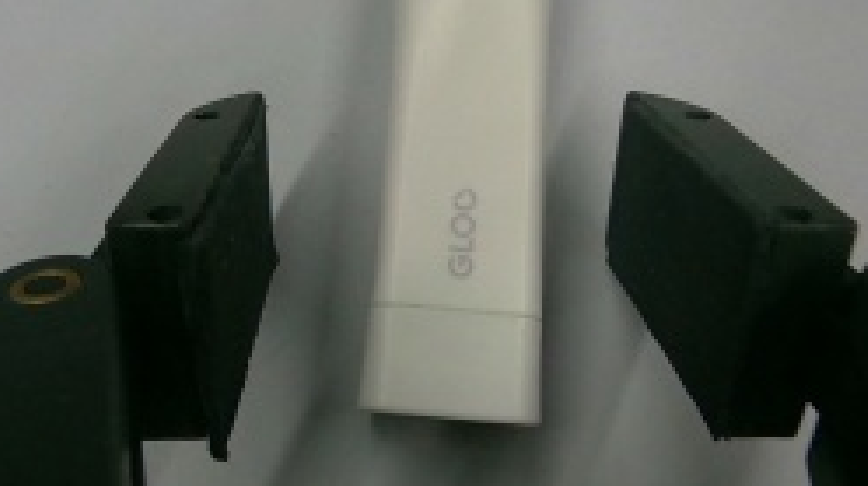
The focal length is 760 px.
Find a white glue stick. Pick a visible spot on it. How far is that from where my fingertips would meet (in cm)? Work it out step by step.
Where the fingertips would meet: pixel (455, 203), depth: about 11.2 cm
White glue stick: pixel (470, 120), depth: about 9.1 cm
Ahead = object depth - fingertip depth = 9.1 - 11.2 = -2.1 cm
Right of the fingertips: about 0.0 cm
Down from the fingertips: about -1.0 cm
Total distance = sqrt(ahead^2 + right^2 + down^2) = sqrt((-2.1)^2 + 0.0^2 + (-1.0)^2) = 2.3 cm
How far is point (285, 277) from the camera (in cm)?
10.6
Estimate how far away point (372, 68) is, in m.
0.12
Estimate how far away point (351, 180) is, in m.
0.11
